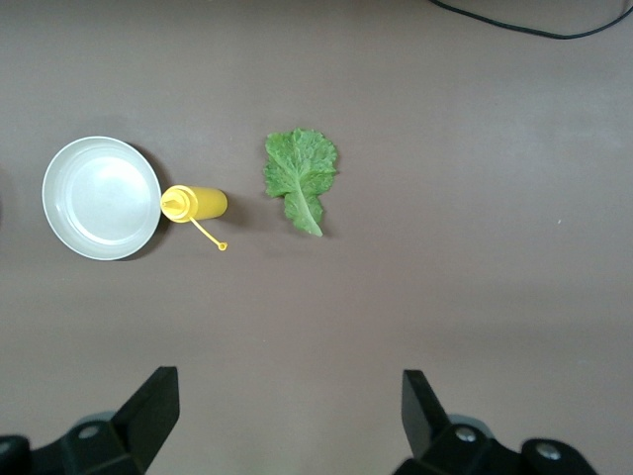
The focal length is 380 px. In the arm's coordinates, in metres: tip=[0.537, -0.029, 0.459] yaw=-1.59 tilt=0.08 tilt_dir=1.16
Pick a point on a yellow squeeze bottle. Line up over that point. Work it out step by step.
Yellow squeeze bottle: pixel (196, 203)
Going straight down, the gripper lands at: (329, 250)
Offset right in the picture ≈ -0.165 m
Offset up in the picture ≈ 0.079 m
Picture right, in the arm's axes = (cos(yaw), sin(yaw)) = (cos(-1.59), sin(-1.59)) = (-0.019, -1.000)
Picture up, in the arm's axes = (-sin(yaw), cos(yaw)) = (1.000, -0.019)
Move = offset right × picture right + offset up × picture up = -0.165 × (-0.019, -1.000) + 0.079 × (1.000, -0.019) = (0.082, 0.163) m
Target = tip + move = (0.537, -0.029) + (0.082, 0.163) = (0.619, 0.134) m
Length of the move = √(0.082² + 0.163²) = 0.182 m
Lined up before the move (within 0.02 m)? 0.182 ≥ 0.02, so no
